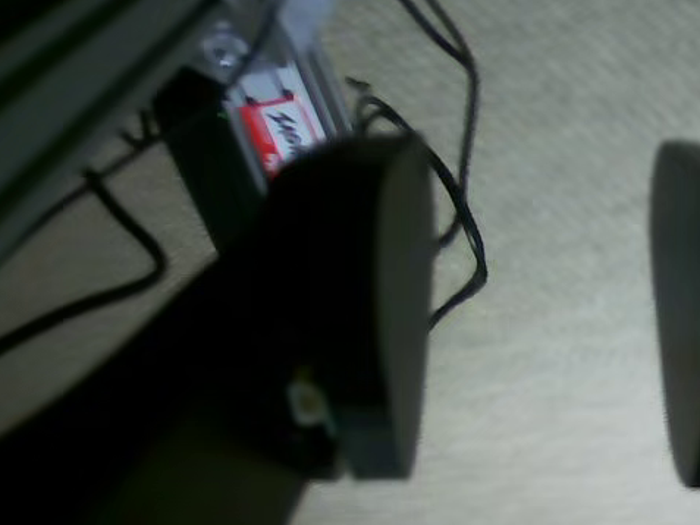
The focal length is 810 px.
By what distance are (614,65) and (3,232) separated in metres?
0.507

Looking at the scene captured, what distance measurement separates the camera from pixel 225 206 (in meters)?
0.570

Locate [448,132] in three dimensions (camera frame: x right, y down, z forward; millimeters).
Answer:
(91, -119, 733)

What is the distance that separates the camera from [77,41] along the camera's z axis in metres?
0.345

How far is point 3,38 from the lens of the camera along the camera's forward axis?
1.070ft

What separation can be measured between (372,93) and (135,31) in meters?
0.375

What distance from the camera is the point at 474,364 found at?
34.88 inches

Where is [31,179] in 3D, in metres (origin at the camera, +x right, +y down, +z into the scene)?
(-0.111, -0.030, 0.322)

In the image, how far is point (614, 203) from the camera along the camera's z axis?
726 millimetres

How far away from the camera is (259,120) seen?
0.522m

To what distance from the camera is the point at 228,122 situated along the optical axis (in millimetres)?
529

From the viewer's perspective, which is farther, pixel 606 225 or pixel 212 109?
pixel 606 225

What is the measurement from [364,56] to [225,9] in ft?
0.967

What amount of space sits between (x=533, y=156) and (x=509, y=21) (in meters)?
0.128

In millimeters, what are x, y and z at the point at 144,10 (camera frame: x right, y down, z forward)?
(-87, -111, 379)

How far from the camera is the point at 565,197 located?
738 millimetres

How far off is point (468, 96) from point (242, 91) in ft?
0.854

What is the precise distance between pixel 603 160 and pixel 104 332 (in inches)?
25.78

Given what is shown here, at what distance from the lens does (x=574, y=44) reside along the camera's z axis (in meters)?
0.654

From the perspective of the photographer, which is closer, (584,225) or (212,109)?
(212,109)
